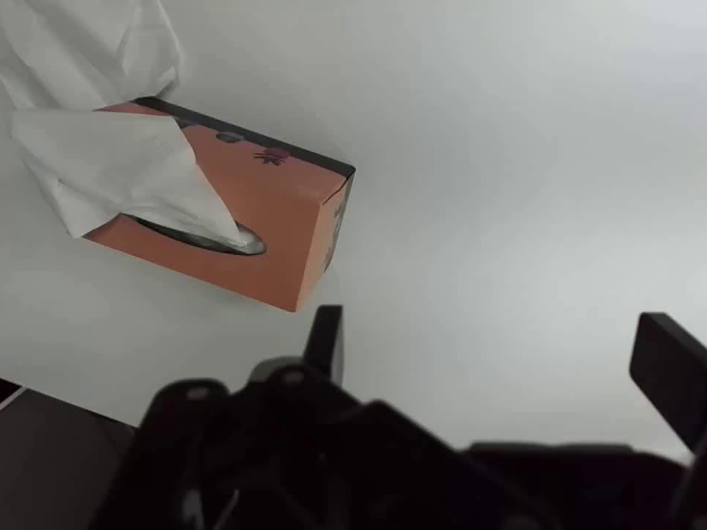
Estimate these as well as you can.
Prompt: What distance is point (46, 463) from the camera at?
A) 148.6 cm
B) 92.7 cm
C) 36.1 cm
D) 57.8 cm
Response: A) 148.6 cm

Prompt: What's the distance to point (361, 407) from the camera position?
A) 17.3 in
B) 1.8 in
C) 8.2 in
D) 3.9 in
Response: D) 3.9 in

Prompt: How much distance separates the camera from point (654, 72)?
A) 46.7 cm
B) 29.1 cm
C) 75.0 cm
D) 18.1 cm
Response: A) 46.7 cm

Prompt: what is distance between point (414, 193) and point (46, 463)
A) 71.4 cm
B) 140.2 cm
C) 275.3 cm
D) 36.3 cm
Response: B) 140.2 cm

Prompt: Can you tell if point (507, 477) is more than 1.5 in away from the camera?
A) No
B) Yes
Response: B) Yes

